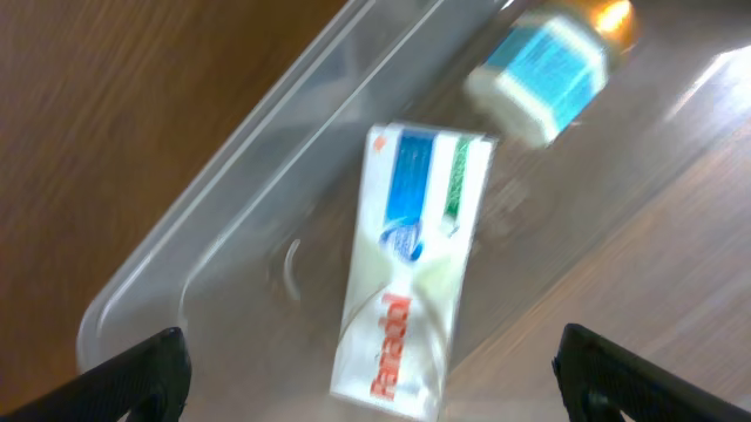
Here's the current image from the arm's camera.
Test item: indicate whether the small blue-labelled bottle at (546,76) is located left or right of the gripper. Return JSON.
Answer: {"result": "right"}
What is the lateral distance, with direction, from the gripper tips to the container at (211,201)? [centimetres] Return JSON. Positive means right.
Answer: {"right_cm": -9.1}
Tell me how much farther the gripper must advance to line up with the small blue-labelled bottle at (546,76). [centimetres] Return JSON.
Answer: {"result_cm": 7.6}
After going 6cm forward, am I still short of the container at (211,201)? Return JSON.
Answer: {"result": true}
